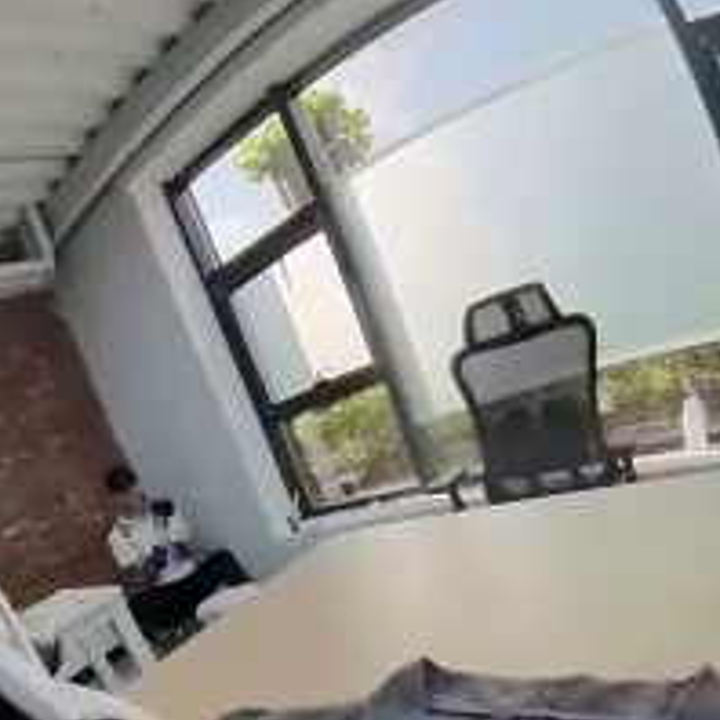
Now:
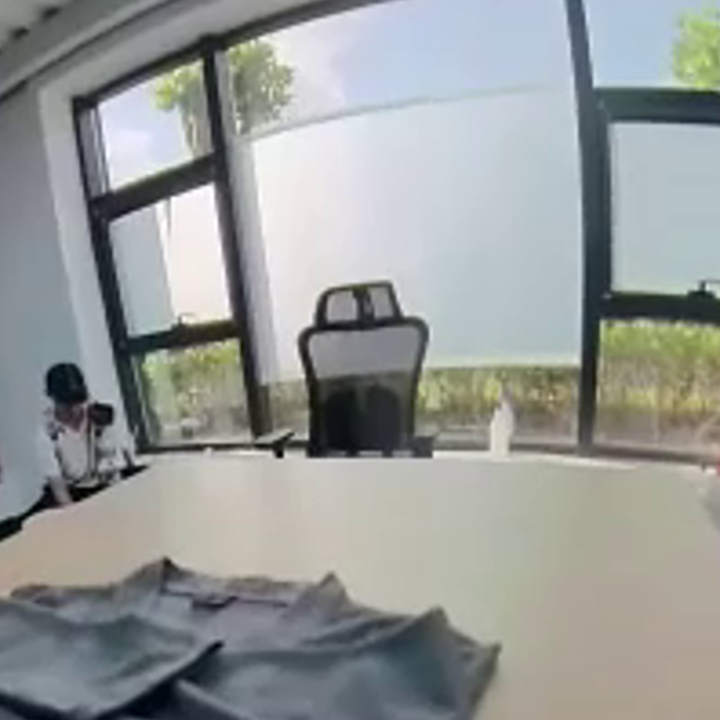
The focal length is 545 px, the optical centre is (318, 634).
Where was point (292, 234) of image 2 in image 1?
[414, 262]
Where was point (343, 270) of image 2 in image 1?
[482, 283]
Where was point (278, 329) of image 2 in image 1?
[423, 362]
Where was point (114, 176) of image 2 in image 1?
[223, 249]
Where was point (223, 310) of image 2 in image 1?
[361, 357]
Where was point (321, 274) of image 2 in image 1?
[458, 293]
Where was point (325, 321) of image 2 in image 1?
[476, 341]
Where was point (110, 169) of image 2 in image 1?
[218, 243]
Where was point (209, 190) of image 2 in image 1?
[320, 239]
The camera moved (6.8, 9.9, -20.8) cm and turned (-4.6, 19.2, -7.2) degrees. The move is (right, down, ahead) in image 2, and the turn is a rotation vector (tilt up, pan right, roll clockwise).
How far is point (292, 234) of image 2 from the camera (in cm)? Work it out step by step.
Match in image 1: (414, 262)
Lens distortion: too large to triangulate
Estimated depth ≈ 238.1 cm
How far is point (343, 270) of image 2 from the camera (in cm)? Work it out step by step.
Match in image 1: (482, 283)
Lens distortion: too large to triangulate
Estimated depth ≈ 239.3 cm
